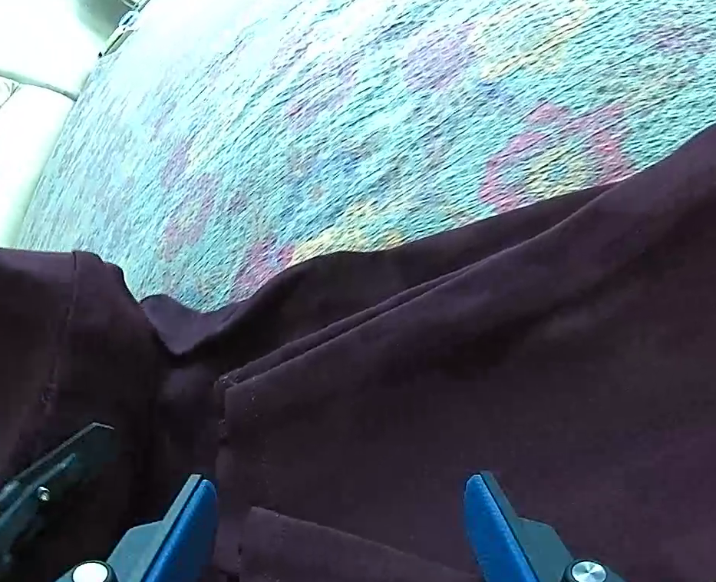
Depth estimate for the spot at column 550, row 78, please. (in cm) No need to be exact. Close to 22 centimeters.
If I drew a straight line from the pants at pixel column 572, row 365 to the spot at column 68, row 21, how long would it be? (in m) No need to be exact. Close to 2.49 meters.
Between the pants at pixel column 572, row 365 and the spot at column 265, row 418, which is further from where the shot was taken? My answer is the spot at column 265, row 418.
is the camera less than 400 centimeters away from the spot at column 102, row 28 yep
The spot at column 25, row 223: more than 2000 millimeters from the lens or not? nope
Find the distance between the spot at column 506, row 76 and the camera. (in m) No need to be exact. That's 0.24 meters.
